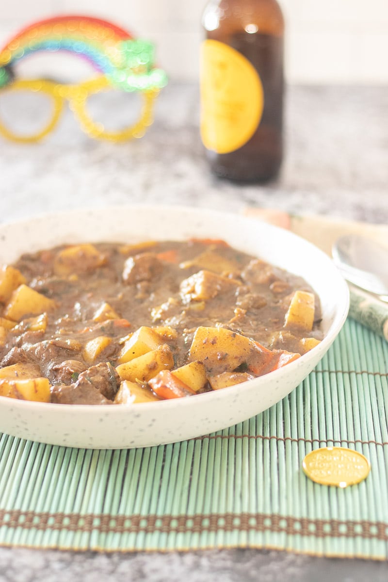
[INFO] nearest pick (the beef chunk at pixel [89, 387], the yellow bottle label at pixel [228, 98]): The beef chunk.
[INFO] the yellow bottle label at pixel [228, 98] len: 8 centimetres.
[INFO] the beef chunk at pixel [89, 387] actual length: 3 centimetres.
